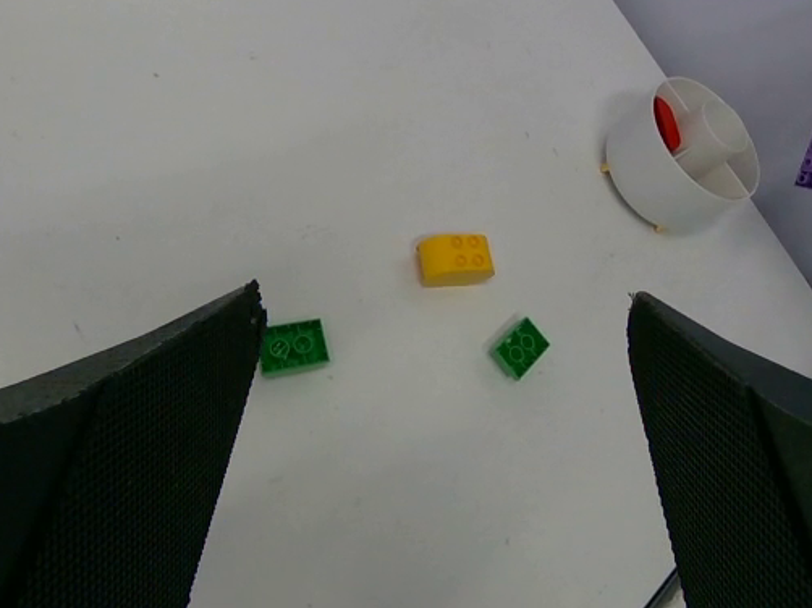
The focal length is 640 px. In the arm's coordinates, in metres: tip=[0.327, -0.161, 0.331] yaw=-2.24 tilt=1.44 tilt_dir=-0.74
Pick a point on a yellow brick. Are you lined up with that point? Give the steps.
Yellow brick: at (453, 261)
Going straight down, the gripper lands at: (223, 487)
Error right in the picture: about 0.135 m
Error up in the picture: about 0.174 m
Picture right, in the arm's axes = (cos(yaw), sin(yaw)) = (cos(-2.24), sin(-2.24)) = (-0.620, -0.784)
Picture up, in the arm's axes = (-sin(yaw), cos(yaw)) = (0.784, -0.620)
Move = error right * picture right + error up * picture up = 0.135 * (-0.620, -0.784) + 0.174 * (0.784, -0.620) = (0.053, -0.214) m
Target = tip + move = (0.327, -0.161) + (0.053, -0.214) = (0.380, -0.375) m
Distance to move = sqrt(0.053^2 + (-0.214)^2) = 0.220 m
Lined up (within 0.02 m)? 0.220 >= 0.02, so no
